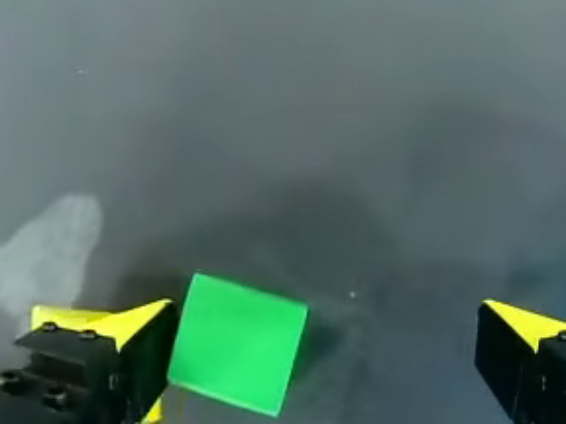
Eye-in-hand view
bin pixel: No bin visible
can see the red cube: No
spatial distance the surface at (370,126) to the surface at (531,307): 8.2cm
the surface at (52,230) depth (from camera): 13.6cm
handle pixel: Handle not found
